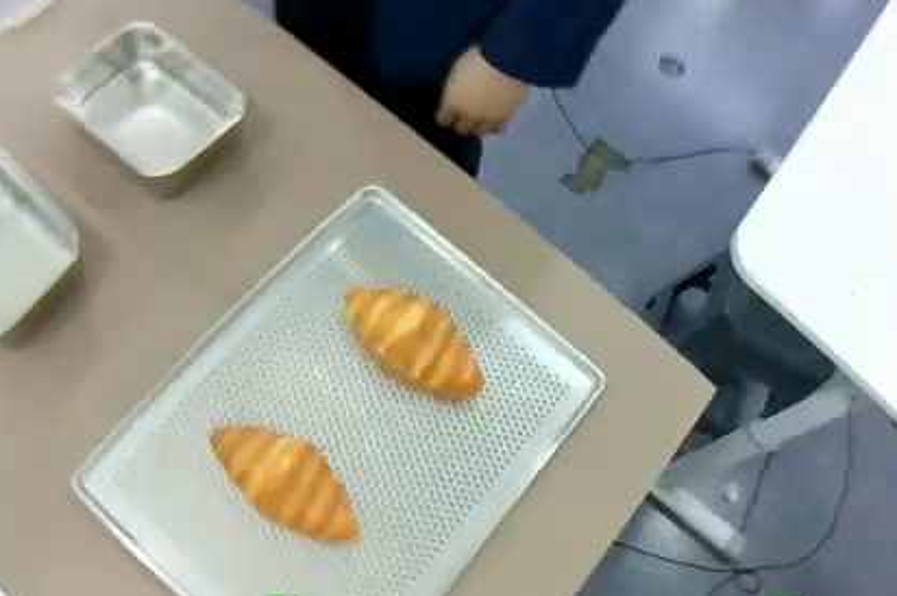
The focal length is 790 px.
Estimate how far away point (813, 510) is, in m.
1.809
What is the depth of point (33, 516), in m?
0.572
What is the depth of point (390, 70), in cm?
87.0
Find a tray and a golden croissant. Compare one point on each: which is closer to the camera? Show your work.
Tray: at (434, 473), depth ≈ 69.0 cm
Golden croissant: at (284, 475), depth ≈ 60.5 cm
Compare the depths: 60.5 < 69.0
Answer: golden croissant
